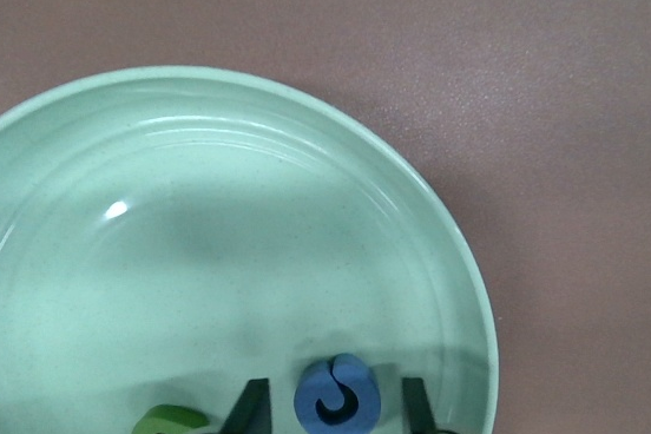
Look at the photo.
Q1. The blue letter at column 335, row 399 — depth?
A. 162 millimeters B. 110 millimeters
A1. A

